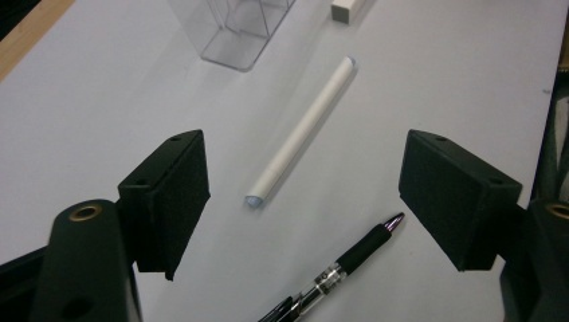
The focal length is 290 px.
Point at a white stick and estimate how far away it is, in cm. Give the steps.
Pixel: (305, 126)
Endpoints: (251, 203), (351, 59)
Apparent size = √((351 - 251)² + (203 - 59)²) = 175 px
True size ≈ 14.3 cm
Depth = focal length × true size / apparent size = 290 × 14.3 / 175 = 23.7 cm
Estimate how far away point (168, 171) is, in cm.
8.0
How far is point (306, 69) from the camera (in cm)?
26.2
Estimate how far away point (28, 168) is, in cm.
27.5
